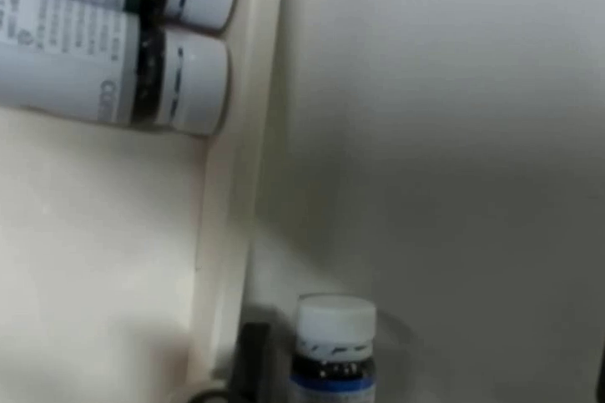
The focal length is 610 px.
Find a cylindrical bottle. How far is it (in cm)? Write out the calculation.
Location: (334, 374)
Edges: (292, 373), (375, 378)
Size in the image = sqrt((375 - 292)^2 + (378 - 373)^2) = 83 px
Real size: about 2.3 cm
Distance from the camera = focal length * real size / size in the image = 610 * 2.3 / 83 = 16.9 cm
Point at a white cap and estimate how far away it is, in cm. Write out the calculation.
Location: (197, 52)
Edges: (188, 132), (199, 34)
Size in the image = sqrt((199 - 188)^2 + (132 - 34)^2) = 99 px
Real size: about 2.1 cm
Distance from the camera = focal length * real size / size in the image = 610 * 2.1 / 99 = 12.9 cm
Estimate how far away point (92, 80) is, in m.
0.126
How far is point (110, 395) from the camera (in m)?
0.163
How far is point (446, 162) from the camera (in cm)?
18.8
